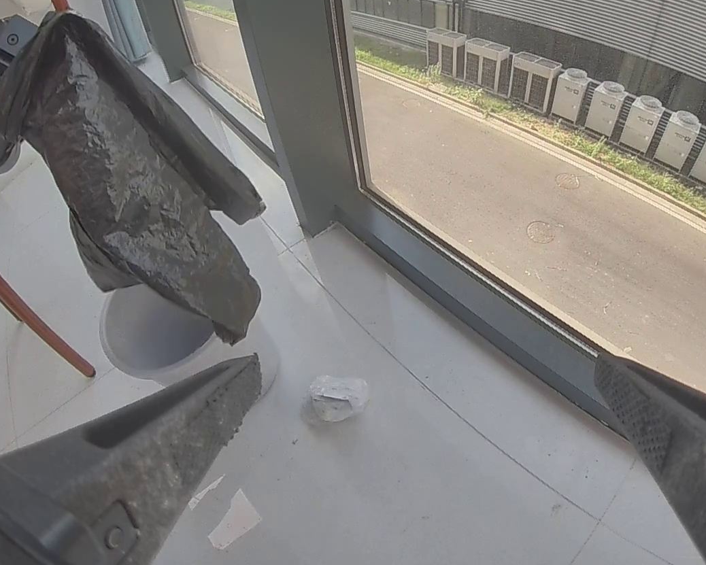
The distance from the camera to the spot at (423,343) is 24 inches.
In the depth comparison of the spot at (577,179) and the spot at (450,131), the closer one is the spot at (577,179).
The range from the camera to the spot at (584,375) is 19 inches.
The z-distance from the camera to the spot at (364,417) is 23 inches.
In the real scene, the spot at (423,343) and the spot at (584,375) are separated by 11 inches, point to point.
